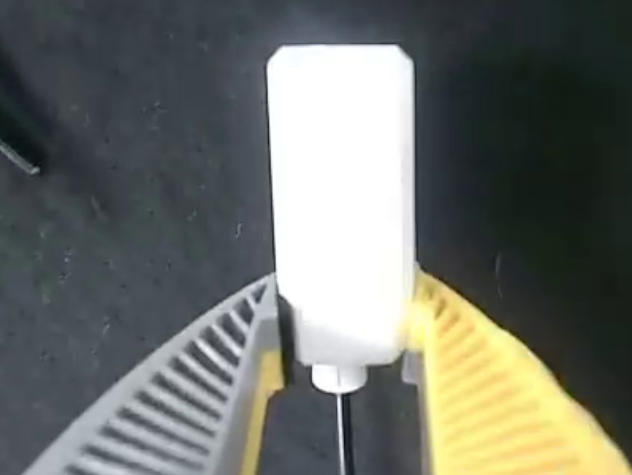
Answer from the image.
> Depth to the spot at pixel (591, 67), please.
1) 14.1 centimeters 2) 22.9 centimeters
1)
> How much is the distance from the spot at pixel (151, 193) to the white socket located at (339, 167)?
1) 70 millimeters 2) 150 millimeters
1)
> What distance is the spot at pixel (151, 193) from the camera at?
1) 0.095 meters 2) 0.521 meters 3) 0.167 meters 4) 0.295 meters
3)
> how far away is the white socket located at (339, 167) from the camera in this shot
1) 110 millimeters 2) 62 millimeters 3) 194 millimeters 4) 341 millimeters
1)
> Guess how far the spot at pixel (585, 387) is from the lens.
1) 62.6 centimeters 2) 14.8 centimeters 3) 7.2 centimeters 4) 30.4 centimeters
2)
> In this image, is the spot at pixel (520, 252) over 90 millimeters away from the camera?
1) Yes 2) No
1)
